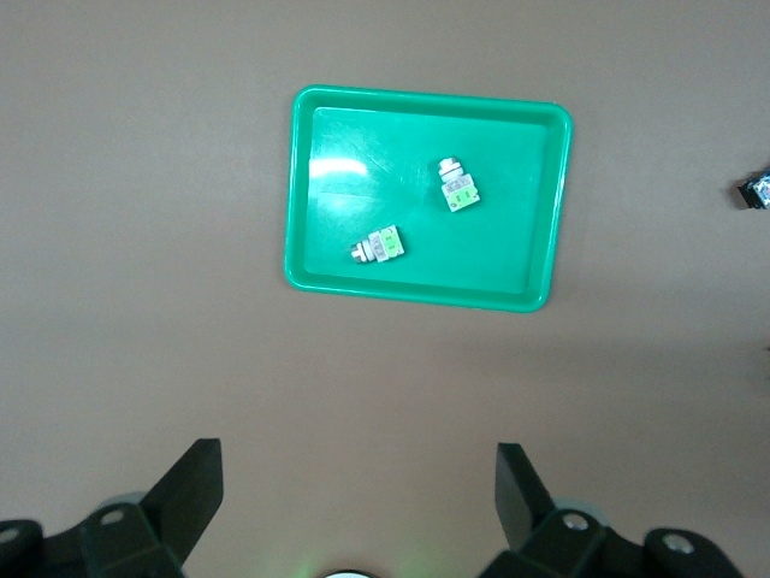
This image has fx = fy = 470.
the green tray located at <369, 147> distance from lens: 23.3 inches
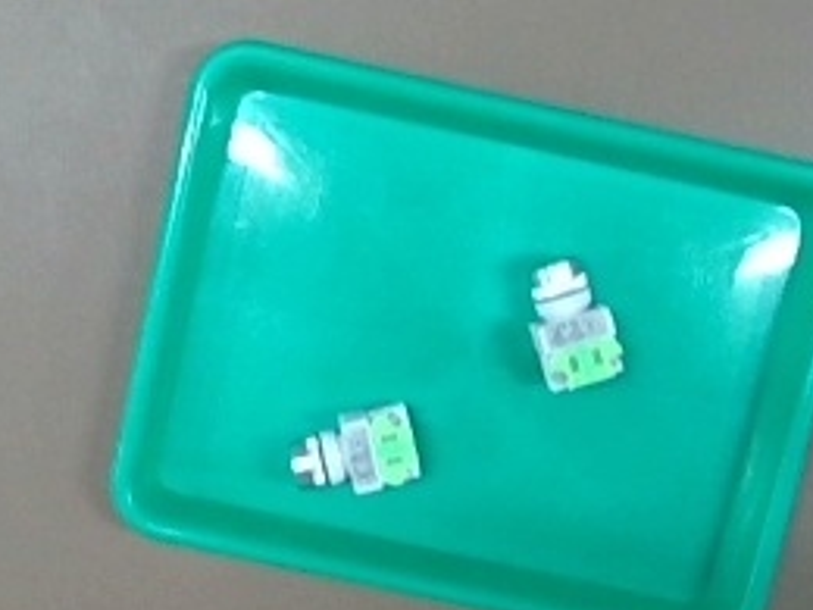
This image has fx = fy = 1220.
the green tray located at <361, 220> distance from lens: 24.5 inches
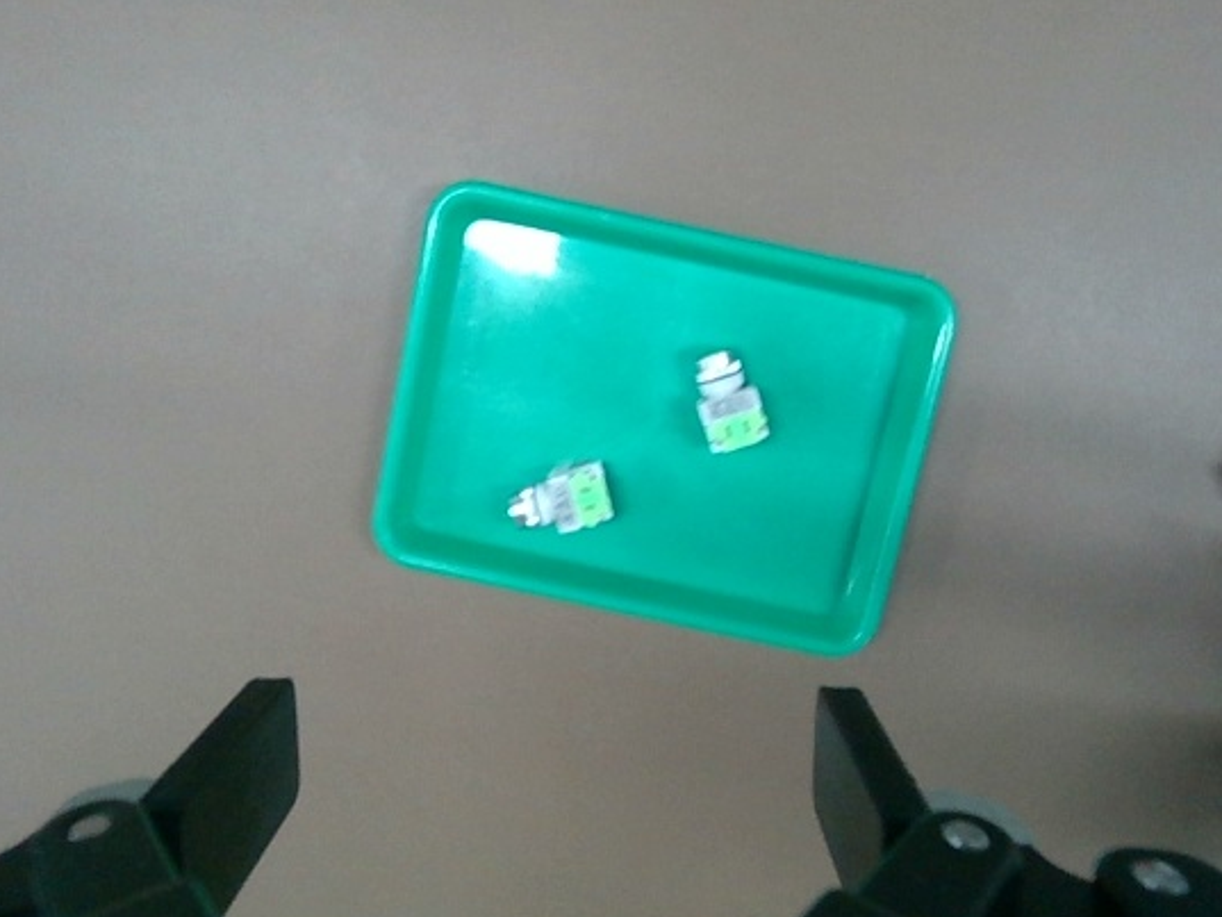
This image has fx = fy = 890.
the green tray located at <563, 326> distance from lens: 22.9 inches
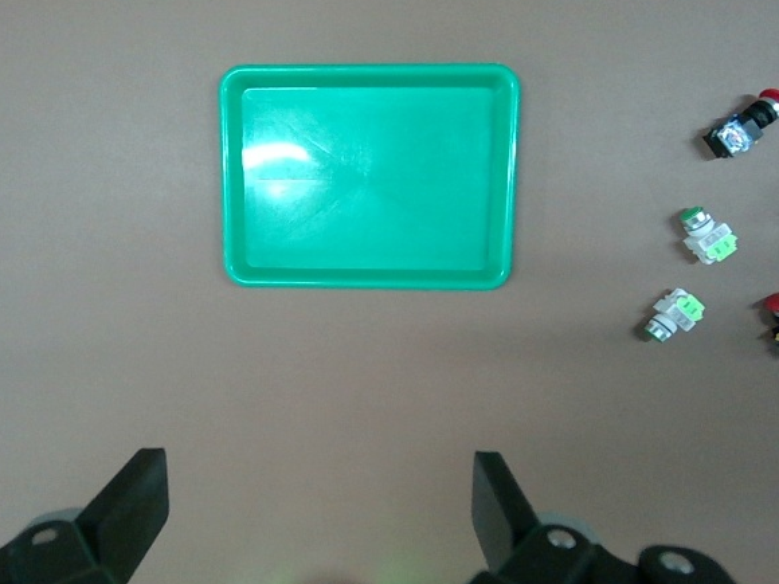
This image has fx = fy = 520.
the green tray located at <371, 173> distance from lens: 24.3 inches
